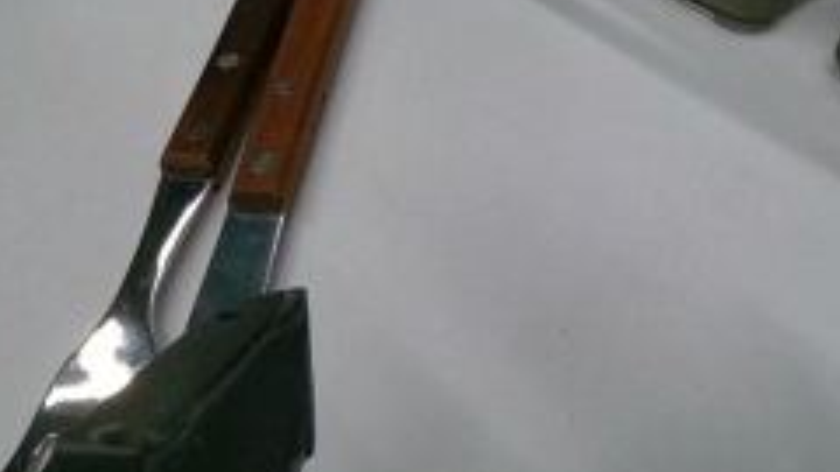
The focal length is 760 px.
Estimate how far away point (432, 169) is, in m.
0.18
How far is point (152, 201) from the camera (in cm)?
17.3
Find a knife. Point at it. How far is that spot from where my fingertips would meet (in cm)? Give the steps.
Where the fingertips would meet: at (591, 316), depth ≈ 11.2 cm
Knife: at (299, 85), depth ≈ 19.0 cm
Forward = object depth - fingertip depth = 19.0 - 11.2 = 7.8 cm
Right of the fingertips ≈ -6.7 cm
Down from the fingertips ≈ -5.3 cm
Distance = √(forward² + right² + down²) = √(7.8² + (-6.7)² + (-5.3)²) = 11.6 cm
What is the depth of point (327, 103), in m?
0.20
